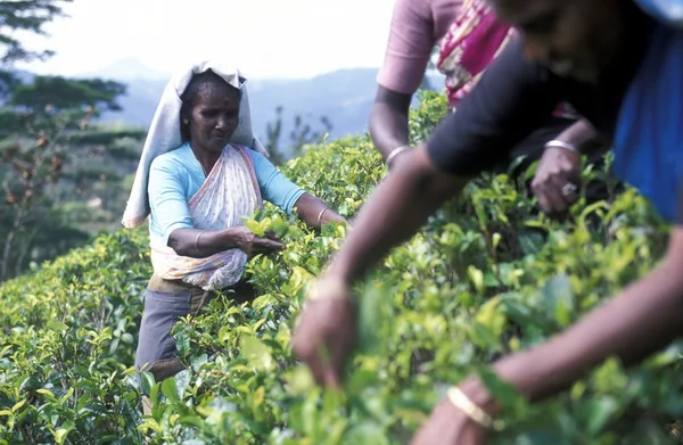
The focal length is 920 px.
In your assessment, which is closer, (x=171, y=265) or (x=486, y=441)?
(x=486, y=441)

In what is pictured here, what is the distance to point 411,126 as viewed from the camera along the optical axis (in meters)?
4.69

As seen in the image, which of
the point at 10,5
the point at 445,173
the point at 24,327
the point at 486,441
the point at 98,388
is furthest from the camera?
the point at 10,5

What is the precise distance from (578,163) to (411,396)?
75cm

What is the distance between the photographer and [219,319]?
136 inches

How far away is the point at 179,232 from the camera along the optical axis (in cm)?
360

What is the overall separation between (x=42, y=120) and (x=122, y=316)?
24.4 meters

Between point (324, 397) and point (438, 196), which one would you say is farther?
point (438, 196)

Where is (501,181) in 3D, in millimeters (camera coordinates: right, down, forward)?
(364, -93, 2092)

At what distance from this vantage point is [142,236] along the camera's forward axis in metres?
6.75

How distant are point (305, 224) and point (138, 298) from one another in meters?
1.96

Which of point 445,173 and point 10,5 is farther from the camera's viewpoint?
point 10,5

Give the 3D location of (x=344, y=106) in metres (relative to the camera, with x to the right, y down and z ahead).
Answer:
(0.21, -8.60, 68.12)

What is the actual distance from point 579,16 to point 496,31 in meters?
1.06

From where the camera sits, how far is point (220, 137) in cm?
391

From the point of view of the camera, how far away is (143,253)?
20.2 feet

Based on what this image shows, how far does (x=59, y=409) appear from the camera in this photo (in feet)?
11.2

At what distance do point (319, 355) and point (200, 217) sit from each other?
2.44 metres

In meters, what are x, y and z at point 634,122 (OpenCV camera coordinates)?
(0.47, -0.16, 1.47)

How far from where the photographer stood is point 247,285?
3.99 metres

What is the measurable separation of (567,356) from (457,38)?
138cm

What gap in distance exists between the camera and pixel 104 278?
221 inches

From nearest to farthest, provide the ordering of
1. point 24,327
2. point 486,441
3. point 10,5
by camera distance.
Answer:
point 486,441, point 24,327, point 10,5
